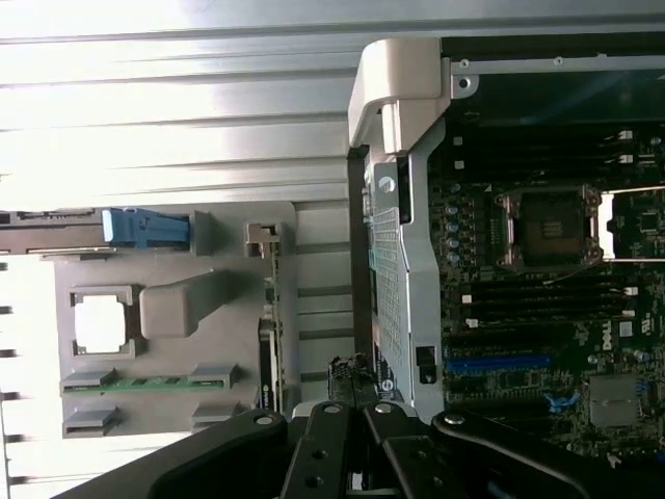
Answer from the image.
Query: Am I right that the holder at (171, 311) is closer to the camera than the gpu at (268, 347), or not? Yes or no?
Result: yes
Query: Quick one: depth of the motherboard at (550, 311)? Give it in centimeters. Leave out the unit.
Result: 36.2
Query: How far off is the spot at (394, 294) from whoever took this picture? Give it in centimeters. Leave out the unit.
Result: 25.0
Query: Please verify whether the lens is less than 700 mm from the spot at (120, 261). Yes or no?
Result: yes
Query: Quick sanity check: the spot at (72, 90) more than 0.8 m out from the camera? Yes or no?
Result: no
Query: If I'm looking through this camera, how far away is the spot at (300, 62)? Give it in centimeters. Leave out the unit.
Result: 36.7
